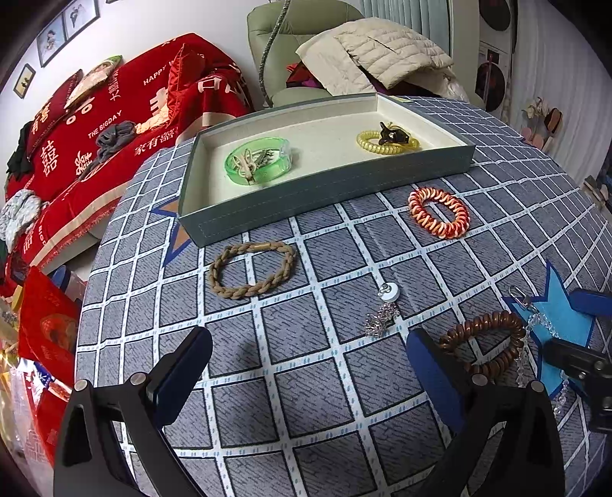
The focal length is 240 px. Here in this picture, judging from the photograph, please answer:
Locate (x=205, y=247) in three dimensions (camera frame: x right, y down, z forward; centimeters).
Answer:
(-8.4, -1.1, 17.9)

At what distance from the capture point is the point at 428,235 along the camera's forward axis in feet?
0.524

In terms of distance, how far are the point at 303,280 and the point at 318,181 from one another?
0.240ft

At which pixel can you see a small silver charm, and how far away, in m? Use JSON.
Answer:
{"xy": [382, 313], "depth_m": 0.128}

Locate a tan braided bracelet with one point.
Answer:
(252, 273)

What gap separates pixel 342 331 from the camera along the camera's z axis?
12.7 cm

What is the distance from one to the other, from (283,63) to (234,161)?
1016mm

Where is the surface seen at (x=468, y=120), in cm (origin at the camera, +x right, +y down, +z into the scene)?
(30.2, -26.8, 31.1)

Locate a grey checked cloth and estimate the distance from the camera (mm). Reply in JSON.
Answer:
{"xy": [306, 401], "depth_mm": 106}

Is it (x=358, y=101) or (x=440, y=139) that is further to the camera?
(x=358, y=101)

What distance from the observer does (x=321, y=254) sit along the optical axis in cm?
16.0

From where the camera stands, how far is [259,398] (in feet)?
0.357

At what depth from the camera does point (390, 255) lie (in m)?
0.152

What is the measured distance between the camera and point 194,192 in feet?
0.657

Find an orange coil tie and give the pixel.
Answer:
(438, 212)

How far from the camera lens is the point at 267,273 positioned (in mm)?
157

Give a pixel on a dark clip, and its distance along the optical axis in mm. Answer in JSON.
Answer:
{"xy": [388, 137], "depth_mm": 216}

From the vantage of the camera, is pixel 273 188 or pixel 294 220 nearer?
pixel 273 188

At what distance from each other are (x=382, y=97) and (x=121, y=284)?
16.62 inches

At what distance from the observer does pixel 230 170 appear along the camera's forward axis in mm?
213

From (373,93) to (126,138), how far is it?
121.3 centimetres

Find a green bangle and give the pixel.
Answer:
(258, 161)

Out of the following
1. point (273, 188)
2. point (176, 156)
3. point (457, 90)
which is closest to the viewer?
point (273, 188)
